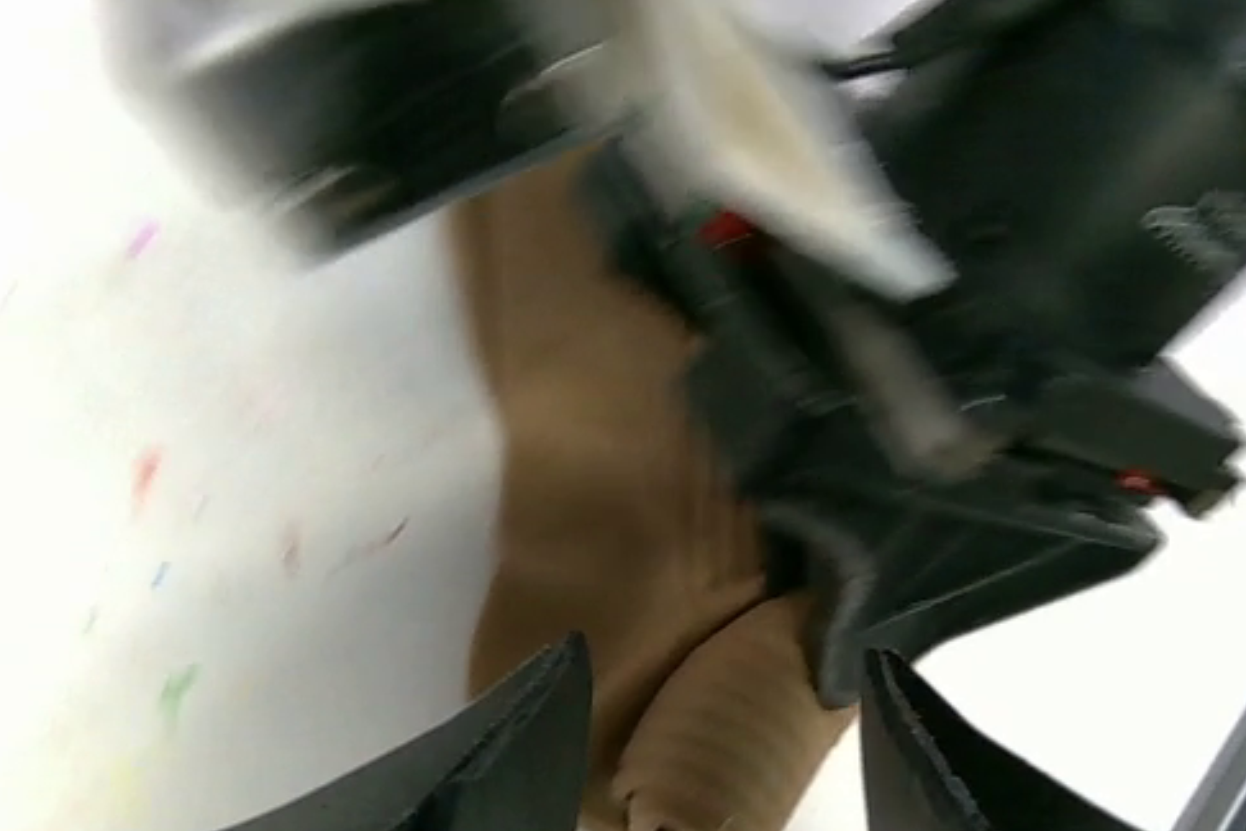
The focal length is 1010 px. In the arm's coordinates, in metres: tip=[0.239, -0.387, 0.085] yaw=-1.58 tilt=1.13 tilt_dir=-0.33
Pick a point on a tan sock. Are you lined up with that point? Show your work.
Tan sock: at (626, 542)
Going straight down, the gripper lands at: (540, 675)
Offset right in the picture ≈ 0.016 m
Offset up in the picture ≈ 0.029 m
Picture right, in the arm's axes = (cos(yaw), sin(yaw)) = (cos(-1.58), sin(-1.58)) = (-0.009, -1.000)
Picture up, in the arm's axes = (-sin(yaw), cos(yaw)) = (1.000, -0.009)
Move = offset right * picture right + offset up * picture up = 0.016 * (-0.009, -1.000) + 0.029 * (1.000, -0.009) = (0.029, -0.016) m
Goal = tip + move = (0.239, -0.387) + (0.029, -0.016) = (0.268, -0.403) m
Length of the move = sqrt(0.029^2 + (-0.016)^2) = 0.033 m
Lined up (within 0.02 m)? 0.033 >= 0.02, so no
